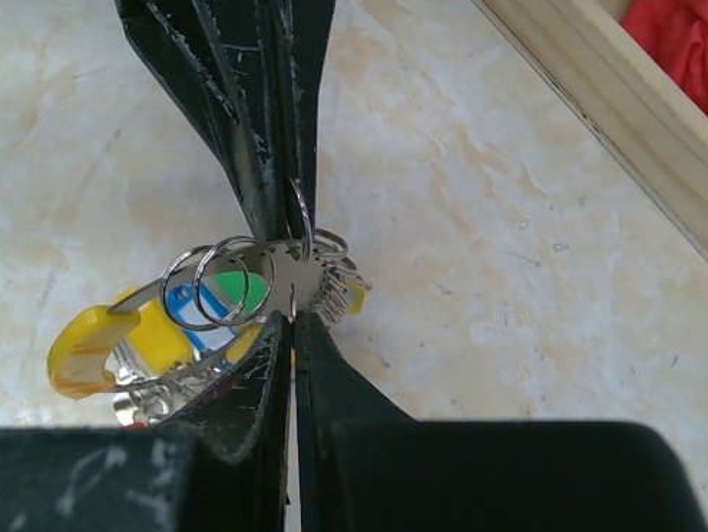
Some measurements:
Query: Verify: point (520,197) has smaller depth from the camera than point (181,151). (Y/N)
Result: N
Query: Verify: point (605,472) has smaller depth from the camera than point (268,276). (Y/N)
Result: Y
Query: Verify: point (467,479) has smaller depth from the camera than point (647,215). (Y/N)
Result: Y
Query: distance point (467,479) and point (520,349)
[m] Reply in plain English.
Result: The 3D distance between point (467,479) and point (520,349) comes to 0.294 m.
